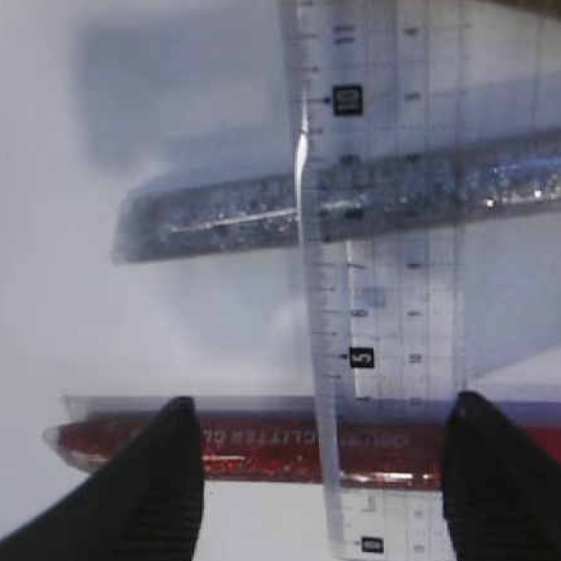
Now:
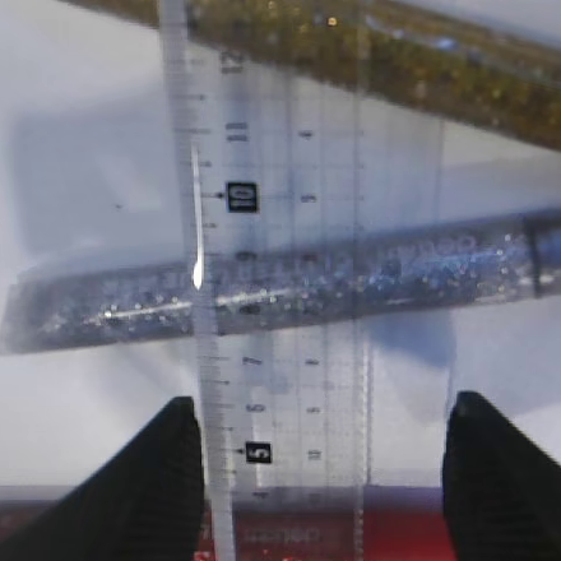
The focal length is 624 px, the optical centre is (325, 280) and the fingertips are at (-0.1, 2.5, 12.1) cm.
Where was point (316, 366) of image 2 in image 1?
[418, 270]
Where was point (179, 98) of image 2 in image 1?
[288, 6]
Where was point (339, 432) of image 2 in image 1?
[440, 336]
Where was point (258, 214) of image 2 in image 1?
[363, 117]
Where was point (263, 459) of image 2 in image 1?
[366, 364]
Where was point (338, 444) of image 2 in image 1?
[438, 347]
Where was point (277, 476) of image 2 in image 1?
[379, 380]
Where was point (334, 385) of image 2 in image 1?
[435, 289]
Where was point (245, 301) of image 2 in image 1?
[347, 207]
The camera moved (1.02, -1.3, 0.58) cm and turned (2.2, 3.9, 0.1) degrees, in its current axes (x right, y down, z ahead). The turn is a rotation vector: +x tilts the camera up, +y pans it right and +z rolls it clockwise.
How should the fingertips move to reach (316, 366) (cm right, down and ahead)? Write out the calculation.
In image 1: (418, 270)
Lens distortion: small
Without the rotation = (418, 270) rotated by (-2.2, -3.9, -0.1) degrees = (375, 294)
Disparity in y = 294 - 366 = -72 px
Pixels from centre = 294 - 280 = 14 px
Depth = (focal length * move down - pixels from centre * move ahead) / disparity = (624 * (-1.3) - 14 * 0.58) / (-72) = (-811.2 - 8.12) / (-72) = -819.32 / (-72) = 11.4 cm
Right of the camera = (x - centre x) * depth / focal length = (316 - 325) * 11.4 / 624 = -0.2 cm
Down from the camera = (y - centre y) * depth / focal length = (366 - 280) * 11.4 / 624 = 1.6 cm
From the fingertips = (right, down, depth) - fingertips = (-0.2, 1.6, 11.4) - (-0.1, 2.5, 12.1) = (-0.1, -0.9, -0.7) cm
Between the fingers? maybe
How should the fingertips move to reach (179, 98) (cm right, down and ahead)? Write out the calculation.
In image 1: (288, 6)
Lens distortion: small
Without the rotation = (288, 6) rotated by (-2.2, -3.9, -0.1) degrees = (246, 33)
Disparity in x = 246 - 179 = 67 px
Pixels from centre = 246 - 325 = -79 px
Depth = (focal length * move right - pixels from centre * move ahead) / disparity = (624 * 1.02 - (-79) * 0.58) / 67 = (636.48 - (-45.82)) / 67 = 682.3 / 67 = 10.2 cm
Right of the camera = (x - centre x) * depth / focal length = (179 - 325) * 10.2 / 624 = -2.4 cm
Down from the camera = (y - centre y) * depth / focal length = (98 - 280) * 10.2 / 624 = -3.0 cm
From the fingertips = (right, down, depth) - fingertips = (-2.4, -3.0, 10.2) - (-0.1, 2.5, 12.1) = (-2.3, -5.5, -1.9) cm
Between the fingers? no
